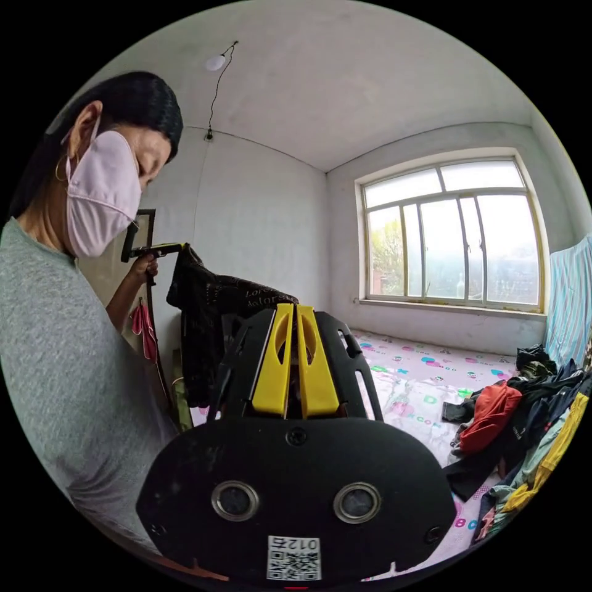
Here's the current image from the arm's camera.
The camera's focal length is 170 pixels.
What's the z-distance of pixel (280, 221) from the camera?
2.88 m

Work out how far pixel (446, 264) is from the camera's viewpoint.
2.18 m

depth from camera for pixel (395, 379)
1.47 m

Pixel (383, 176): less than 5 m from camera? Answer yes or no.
yes

